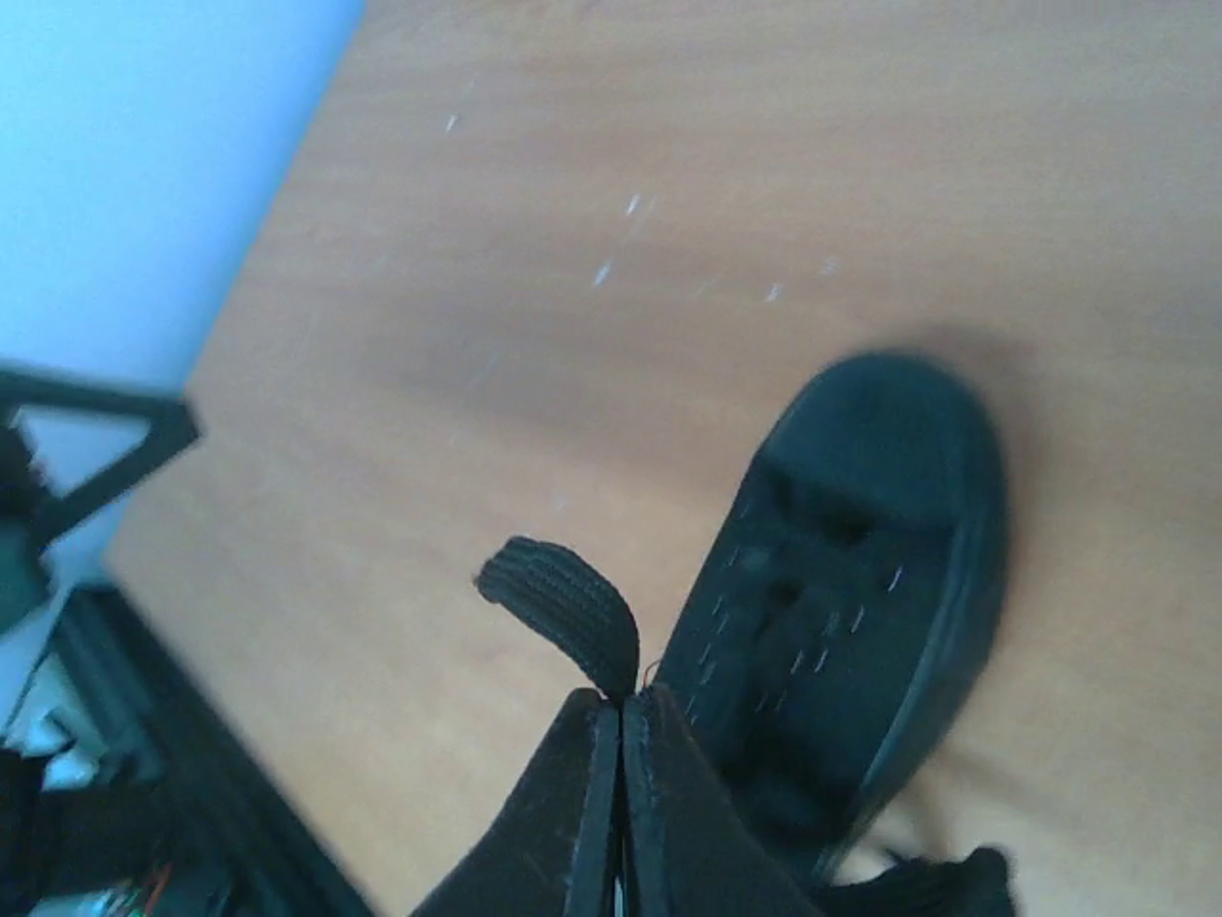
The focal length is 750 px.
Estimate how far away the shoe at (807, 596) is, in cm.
22.6
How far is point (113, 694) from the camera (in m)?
0.555
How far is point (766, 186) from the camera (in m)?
0.336
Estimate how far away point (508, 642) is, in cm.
34.6
